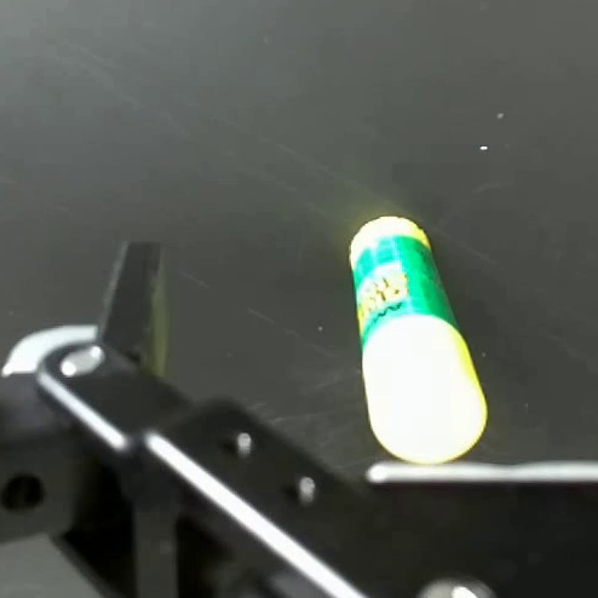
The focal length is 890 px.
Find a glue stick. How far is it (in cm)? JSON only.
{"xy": [417, 364], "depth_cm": 24.2}
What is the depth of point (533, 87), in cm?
31.8
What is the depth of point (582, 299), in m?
0.341
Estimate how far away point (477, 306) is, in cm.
34.5
